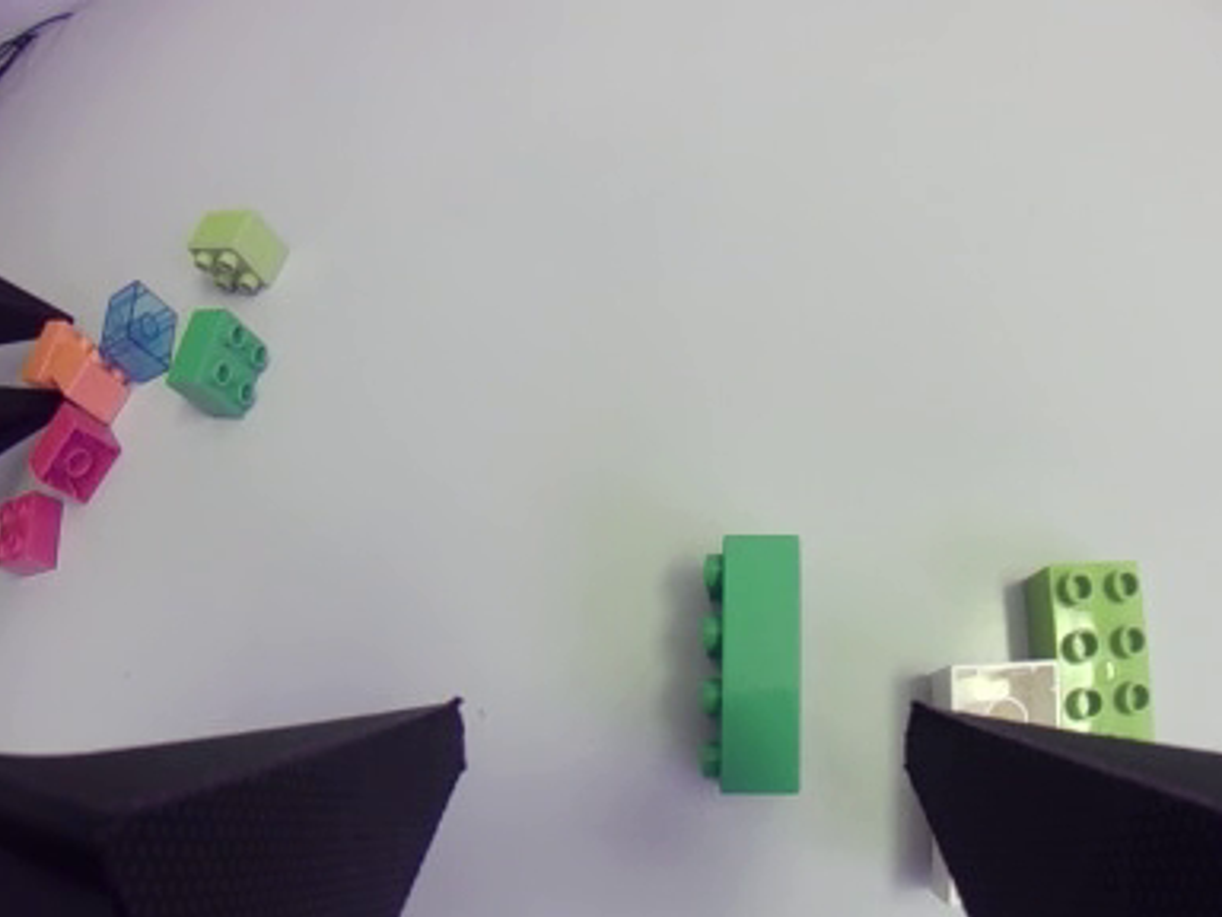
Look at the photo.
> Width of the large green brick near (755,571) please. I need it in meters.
~0.019 meters
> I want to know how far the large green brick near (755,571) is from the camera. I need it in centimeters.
~17.4 centimeters
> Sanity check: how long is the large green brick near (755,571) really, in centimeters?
~6.1 centimeters
